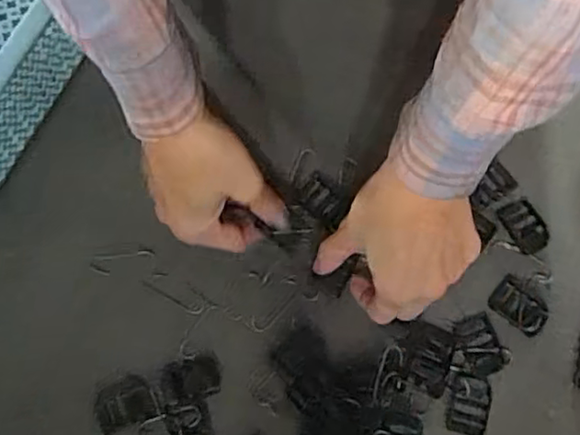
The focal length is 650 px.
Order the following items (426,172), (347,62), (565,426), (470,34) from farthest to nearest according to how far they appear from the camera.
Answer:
(347,62) → (565,426) → (426,172) → (470,34)

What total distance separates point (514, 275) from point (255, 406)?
0.673 ft

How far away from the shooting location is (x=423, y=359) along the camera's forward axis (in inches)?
17.72

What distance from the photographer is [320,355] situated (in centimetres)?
45.4

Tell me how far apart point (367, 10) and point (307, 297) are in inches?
9.52

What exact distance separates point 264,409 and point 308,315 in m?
0.071

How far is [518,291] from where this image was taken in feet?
1.532

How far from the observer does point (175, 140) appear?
1.191 feet

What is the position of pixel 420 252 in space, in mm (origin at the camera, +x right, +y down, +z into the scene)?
(76, 20, 382)

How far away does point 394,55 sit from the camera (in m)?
0.527

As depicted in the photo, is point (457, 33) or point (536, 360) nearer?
point (457, 33)

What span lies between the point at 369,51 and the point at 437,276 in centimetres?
21.9

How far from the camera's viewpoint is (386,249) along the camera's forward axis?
0.385 m

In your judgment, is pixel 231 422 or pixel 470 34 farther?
pixel 231 422

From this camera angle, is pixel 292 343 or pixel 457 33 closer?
pixel 457 33

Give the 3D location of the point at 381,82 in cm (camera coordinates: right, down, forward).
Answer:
(7.3, -10.7, 52.1)

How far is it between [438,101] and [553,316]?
0.708ft

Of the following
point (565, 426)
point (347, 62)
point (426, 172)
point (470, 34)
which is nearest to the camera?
point (470, 34)

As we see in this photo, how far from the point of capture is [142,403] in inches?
17.47

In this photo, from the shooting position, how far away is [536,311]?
0.461 meters

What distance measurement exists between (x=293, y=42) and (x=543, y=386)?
317 millimetres

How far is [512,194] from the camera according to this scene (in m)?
0.487

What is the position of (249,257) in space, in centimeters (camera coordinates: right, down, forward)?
(-2.9, 2.9, 47.1)
